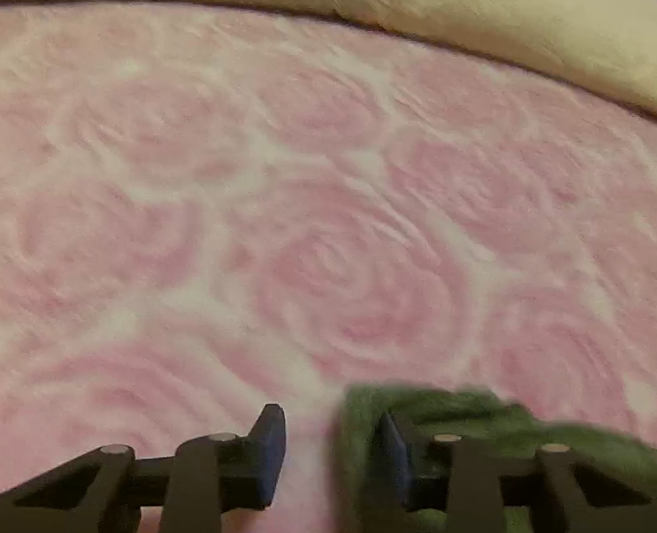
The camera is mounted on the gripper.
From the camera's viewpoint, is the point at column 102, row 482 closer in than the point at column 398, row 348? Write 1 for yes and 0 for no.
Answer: 1
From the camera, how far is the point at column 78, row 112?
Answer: 11.5 inches
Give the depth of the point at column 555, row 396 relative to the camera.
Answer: 8.2 inches
